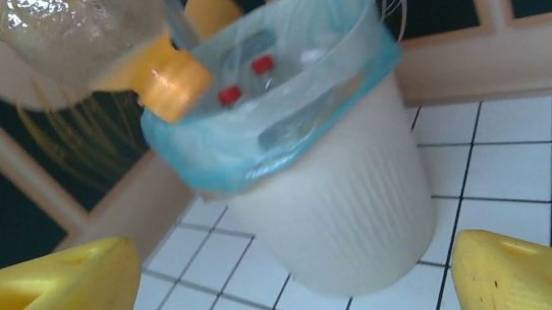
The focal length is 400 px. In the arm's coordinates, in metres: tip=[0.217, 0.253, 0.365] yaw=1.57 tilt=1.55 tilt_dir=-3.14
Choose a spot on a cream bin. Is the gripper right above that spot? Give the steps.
Cream bin: at (335, 195)
Spot straight below the gripper: below the image
Gap right in the image ≈ -0.039 m
Gap up in the image ≈ 0.228 m
Image right, in the arm's axes = (cos(yaw), sin(yaw)) = (cos(1.57), sin(1.57)) = (0.001, 1.000)
Image up, in the arm's axes = (-sin(yaw), cos(yaw)) = (-1.000, 0.001)
Move = gap right · image right + gap up · image up = -0.039 · (0.001, 1.000) + 0.228 · (-1.000, 0.001) = (-0.228, -0.039) m
Goal = tip + move = (0.217, 0.253) + (-0.228, -0.039) = (-0.011, 0.214) m
Distance to move = √((-0.228)² + (-0.039)²) = 0.231 m
Lined up (within 0.02 m)? 0.231 ≥ 0.02, so no
